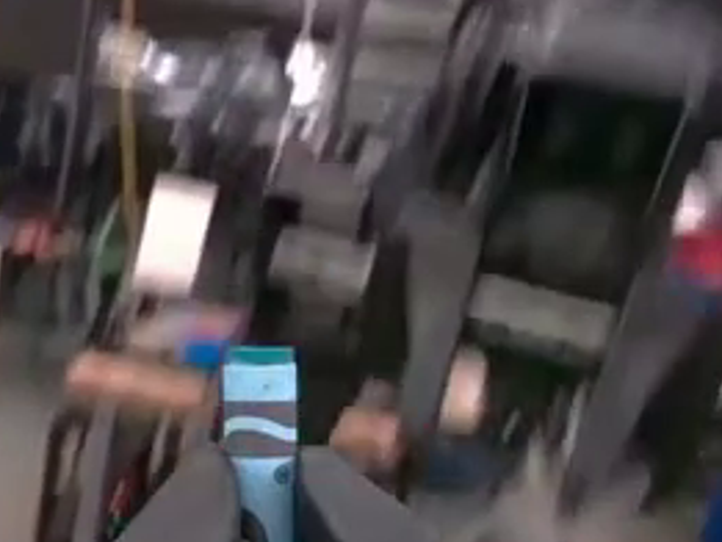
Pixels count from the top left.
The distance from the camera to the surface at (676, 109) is 0.3 m.
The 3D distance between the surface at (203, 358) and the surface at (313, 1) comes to 2.0 m.
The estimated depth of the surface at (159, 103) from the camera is 3.6 m.
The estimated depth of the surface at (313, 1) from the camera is 3.7 m.
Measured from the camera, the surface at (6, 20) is 3.5 m away.
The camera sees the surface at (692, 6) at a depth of 0.3 m.
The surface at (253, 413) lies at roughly 0.1 m from the camera.
